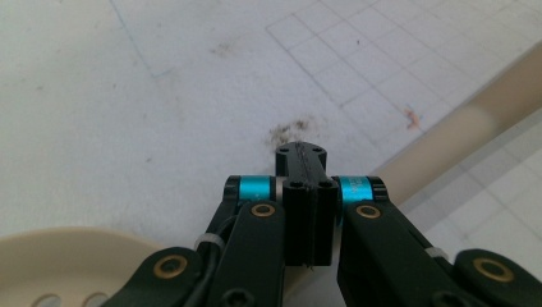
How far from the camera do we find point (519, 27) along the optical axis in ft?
0.461

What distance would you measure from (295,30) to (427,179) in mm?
110

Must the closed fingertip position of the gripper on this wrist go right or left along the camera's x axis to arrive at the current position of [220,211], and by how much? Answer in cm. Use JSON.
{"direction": "left", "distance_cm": 2.3}

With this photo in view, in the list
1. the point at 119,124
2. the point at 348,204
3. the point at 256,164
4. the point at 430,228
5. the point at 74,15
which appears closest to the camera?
the point at 348,204

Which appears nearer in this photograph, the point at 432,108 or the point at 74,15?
the point at 432,108

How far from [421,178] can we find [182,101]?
116 mm

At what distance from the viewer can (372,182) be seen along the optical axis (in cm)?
8.0

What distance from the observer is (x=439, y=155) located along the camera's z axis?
0.098 m

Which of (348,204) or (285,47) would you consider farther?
(285,47)

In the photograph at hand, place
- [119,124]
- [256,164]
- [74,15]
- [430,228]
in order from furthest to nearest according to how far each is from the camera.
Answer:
[74,15] → [119,124] → [256,164] → [430,228]

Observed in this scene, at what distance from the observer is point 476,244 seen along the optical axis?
97 millimetres

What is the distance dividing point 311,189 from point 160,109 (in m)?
0.104

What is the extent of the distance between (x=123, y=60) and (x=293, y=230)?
15.3 centimetres

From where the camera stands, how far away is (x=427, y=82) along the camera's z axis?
13.2cm

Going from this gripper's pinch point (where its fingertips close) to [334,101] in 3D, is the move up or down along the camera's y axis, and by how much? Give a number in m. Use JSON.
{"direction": "up", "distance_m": 0.032}

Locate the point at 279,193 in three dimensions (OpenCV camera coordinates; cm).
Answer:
(0.2, 1.1, 7.9)

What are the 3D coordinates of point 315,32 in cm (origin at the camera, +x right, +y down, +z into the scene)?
(2.5, -6.9, 15.7)

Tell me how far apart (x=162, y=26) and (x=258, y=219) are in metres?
0.163

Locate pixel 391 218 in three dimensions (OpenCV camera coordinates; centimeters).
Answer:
(2.9, 1.6, 6.7)

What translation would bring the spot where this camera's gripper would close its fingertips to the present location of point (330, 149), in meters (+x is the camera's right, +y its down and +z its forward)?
(0.016, -0.009, 0.008)

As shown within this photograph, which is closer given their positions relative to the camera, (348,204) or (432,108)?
(348,204)

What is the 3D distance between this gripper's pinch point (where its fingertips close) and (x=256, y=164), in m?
0.019

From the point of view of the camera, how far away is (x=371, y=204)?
7.2 centimetres

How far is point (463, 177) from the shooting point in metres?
0.109

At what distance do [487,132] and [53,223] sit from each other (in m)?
0.183

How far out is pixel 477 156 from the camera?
0.109 metres

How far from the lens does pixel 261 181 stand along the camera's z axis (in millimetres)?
82
